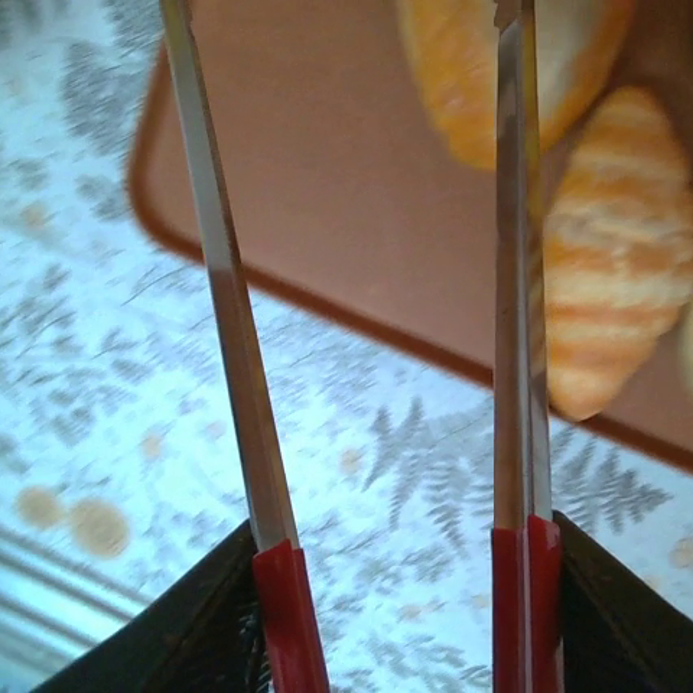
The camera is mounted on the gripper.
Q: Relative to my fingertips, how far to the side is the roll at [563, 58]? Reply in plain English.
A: Roughly 6.3 cm right for the roll at [563, 58].
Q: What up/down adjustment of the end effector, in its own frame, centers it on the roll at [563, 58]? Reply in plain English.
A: You'd move 7.6 cm up.
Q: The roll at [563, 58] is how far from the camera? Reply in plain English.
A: About 21.2 cm from the camera.
